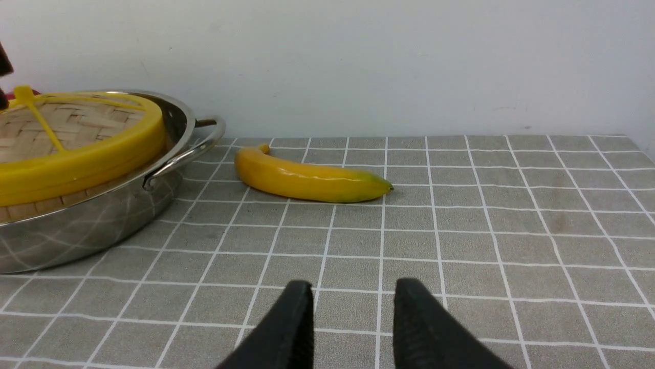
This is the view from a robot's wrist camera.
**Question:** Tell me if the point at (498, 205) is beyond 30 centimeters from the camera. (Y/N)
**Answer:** Y

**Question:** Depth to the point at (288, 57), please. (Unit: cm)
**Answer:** 55.3 centimeters

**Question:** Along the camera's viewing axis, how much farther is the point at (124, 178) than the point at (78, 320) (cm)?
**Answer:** 5.4 centimeters

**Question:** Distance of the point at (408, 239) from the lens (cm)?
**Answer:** 40.4 centimeters

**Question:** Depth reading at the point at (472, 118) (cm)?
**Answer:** 57.9 centimeters

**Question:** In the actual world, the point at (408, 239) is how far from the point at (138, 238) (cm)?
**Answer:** 24.3 centimeters

